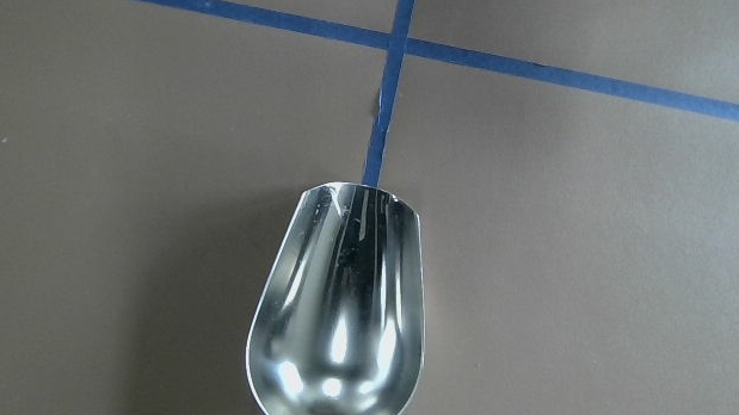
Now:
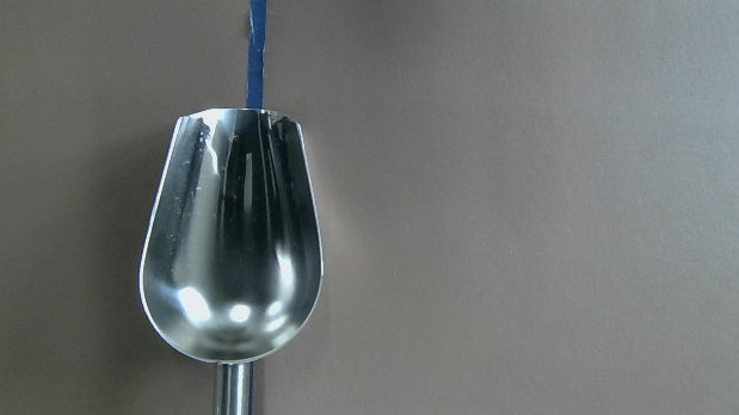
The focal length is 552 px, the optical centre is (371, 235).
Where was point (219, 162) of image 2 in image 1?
[333, 237]
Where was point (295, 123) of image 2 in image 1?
[411, 207]
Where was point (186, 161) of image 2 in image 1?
[302, 232]
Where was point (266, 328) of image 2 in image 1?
[356, 408]
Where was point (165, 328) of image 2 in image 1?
[264, 401]
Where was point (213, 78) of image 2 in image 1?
[334, 149]
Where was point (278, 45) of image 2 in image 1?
[402, 128]
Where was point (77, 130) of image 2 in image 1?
[192, 179]
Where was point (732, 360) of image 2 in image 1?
out of view
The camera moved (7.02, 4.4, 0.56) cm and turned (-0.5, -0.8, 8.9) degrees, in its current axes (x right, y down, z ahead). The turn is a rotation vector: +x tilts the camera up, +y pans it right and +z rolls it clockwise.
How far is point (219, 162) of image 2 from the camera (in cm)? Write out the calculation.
Same point in image 1: (333, 237)
Lens distortion: small
With the camera's turn undone = (333, 237) rotated by (0.5, 0.8, -8.9) degrees = (341, 237)
Shift in x = 341 - 219 = 122 px
Pixels from centre = 341 - 371 = -30 px
Depth = (focal length * move right - pixels from centre * move ahead) / shift = (552 * 7.02 - (-30) * 0.56) / 122 = (3875.04 - (-16.8)) / 122 = 3891.84 / 122 = 31.9 cm
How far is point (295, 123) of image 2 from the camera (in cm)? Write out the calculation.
Same point in image 1: (411, 207)
Lens distortion: small
With the camera's turn undone = (411, 207) rotated by (0.5, 0.8, -8.9) degrees = (414, 196)
Shift in x = 414 - 295 = 119 px
Pixels from centre = 414 - 371 = 43 px
Depth = (focal length * move right - pixels from centre * move ahead) / shift = (552 * 7.02 - 43 * 0.56) / 119 = (3875.04 - 24.08) / 119 = 3850.96 / 119 = 32.4 cm
